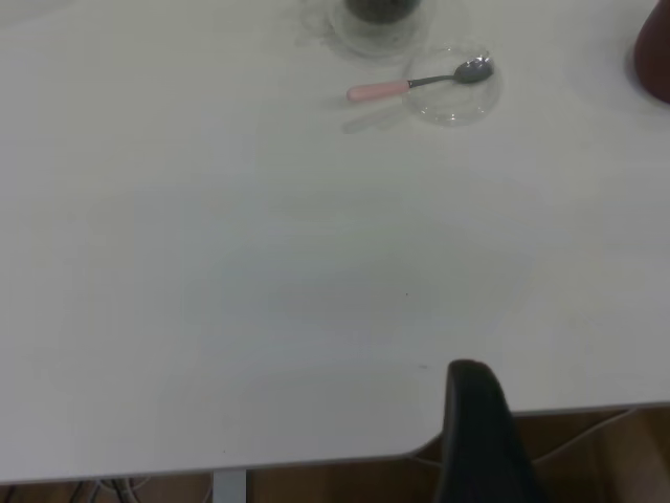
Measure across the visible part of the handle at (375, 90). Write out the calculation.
Physical size ≈ 5.7 cm
Edge pixels: (346, 95), (409, 86)
Size in the image = √((409 - 346)² + (95 - 86)²) = 64 px
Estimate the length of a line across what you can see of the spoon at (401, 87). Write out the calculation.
Physical size ≈ 13.4 cm
Edge pixels: (350, 100), (492, 66)
Size in the image = √((492 - 350)² + (100 - 66)²) = 146 px
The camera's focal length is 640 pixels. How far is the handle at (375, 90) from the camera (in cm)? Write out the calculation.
Distance = focal length · physical size / size in the image = 640 · 5.7 / 64 = 57.0 cm
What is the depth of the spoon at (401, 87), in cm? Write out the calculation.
Distance = focal length · physical size / size in the image = 640 · 13.4 / 146 = 58.7 cm
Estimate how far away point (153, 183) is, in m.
0.55
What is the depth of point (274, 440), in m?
0.46
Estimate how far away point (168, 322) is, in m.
0.50
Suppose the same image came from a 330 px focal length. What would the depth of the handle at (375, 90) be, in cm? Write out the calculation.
Distance = focal length · physical size / size in the image = 330 · 5.7 / 64 = 29.4 cm
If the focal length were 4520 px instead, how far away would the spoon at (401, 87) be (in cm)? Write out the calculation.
Distance = focal length · physical size / size in the image = 4520 · 13.4 / 146 = 414.8 cm
